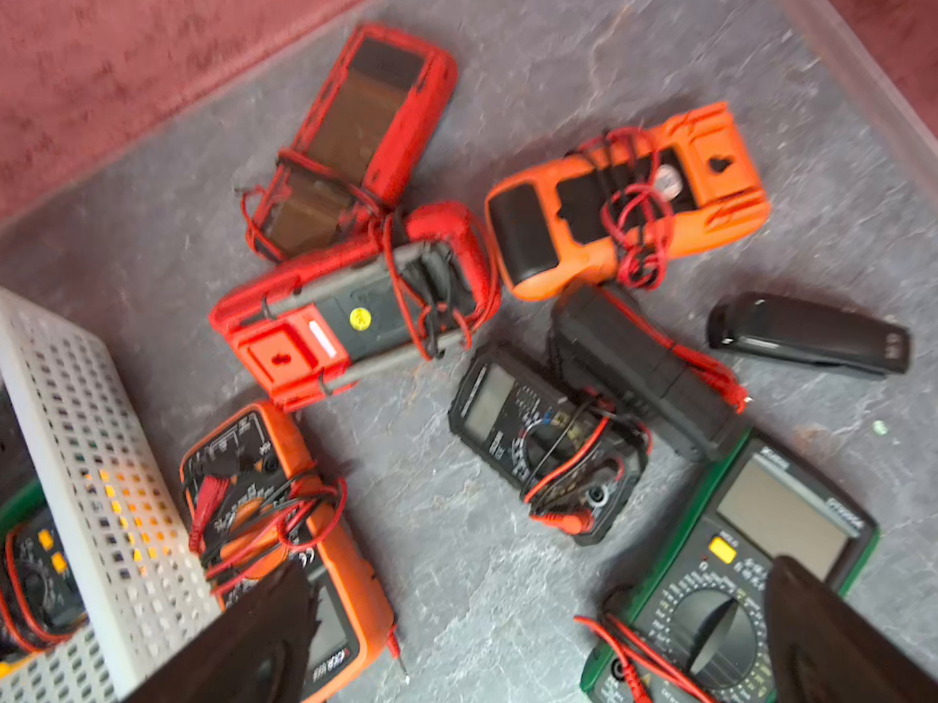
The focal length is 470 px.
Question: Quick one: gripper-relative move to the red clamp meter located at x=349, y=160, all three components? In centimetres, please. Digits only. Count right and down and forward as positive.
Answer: (-13.1, -3.5, 28.1)

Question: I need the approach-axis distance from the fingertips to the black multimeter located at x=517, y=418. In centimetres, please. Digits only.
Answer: 16.5

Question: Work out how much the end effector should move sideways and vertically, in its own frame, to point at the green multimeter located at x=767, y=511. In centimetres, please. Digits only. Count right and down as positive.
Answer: (13.1, 11.8)

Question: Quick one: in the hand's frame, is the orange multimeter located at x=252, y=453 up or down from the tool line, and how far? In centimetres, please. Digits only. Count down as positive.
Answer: 12.0

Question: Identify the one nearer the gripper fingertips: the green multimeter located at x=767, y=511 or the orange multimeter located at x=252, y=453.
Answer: green multimeter

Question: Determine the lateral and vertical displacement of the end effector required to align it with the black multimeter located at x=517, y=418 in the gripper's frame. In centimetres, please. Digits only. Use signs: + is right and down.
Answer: (-1.0, 8.6)

